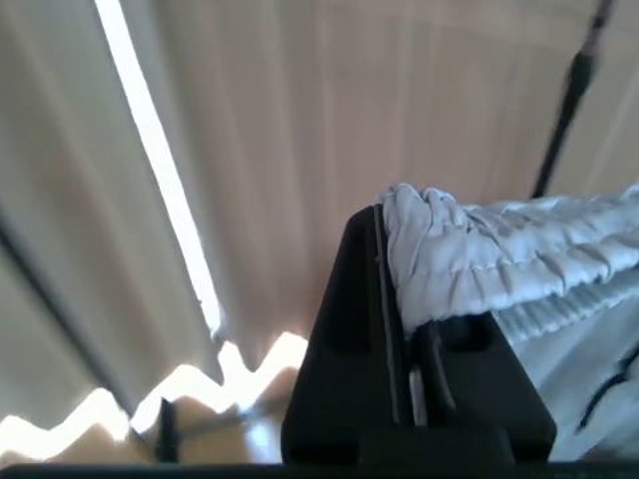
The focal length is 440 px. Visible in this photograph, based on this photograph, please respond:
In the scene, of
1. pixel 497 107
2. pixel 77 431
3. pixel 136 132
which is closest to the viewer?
pixel 136 132

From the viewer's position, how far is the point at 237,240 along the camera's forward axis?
885 millimetres

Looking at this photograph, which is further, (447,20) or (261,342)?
(261,342)

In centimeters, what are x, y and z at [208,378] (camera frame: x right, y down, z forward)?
(-27.5, 34.7, 111.1)

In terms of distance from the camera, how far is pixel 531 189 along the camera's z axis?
0.983m

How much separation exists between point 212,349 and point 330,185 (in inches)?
19.43

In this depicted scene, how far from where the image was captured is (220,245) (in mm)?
874

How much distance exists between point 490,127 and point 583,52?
209mm

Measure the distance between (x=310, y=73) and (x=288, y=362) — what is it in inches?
29.26

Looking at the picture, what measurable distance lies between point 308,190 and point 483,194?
40.7 centimetres

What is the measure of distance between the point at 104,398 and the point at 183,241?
1.655 ft

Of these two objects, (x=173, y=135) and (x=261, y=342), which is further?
(x=261, y=342)

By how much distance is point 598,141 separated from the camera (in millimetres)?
952

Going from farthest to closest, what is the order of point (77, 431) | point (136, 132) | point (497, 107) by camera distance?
1. point (77, 431)
2. point (497, 107)
3. point (136, 132)

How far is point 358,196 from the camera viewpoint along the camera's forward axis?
88.7 cm

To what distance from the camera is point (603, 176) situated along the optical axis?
1.035m

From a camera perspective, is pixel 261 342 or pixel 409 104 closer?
pixel 409 104

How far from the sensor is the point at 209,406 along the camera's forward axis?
43.11 inches

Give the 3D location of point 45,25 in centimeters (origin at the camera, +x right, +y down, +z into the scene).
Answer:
(-34.3, -27.0, 57.8)

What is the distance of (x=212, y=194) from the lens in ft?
2.622

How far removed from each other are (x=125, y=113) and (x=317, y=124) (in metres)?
0.299

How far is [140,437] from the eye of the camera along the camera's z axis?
106.1cm

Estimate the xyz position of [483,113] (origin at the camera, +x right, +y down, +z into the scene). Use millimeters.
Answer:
(320, -245, 822)
